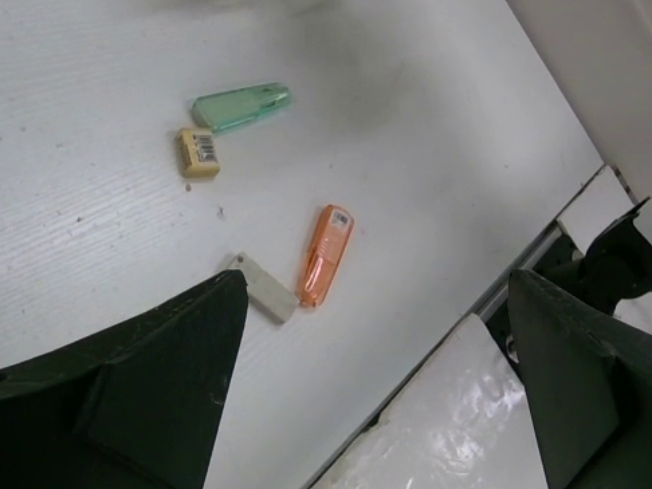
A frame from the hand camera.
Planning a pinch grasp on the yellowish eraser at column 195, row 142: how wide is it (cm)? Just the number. 2.2
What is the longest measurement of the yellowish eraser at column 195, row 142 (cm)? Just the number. 3.4
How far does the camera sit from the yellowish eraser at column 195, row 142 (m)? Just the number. 0.358
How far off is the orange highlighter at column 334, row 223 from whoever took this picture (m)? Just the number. 0.409
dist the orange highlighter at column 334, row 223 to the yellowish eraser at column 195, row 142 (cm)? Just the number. 11.7
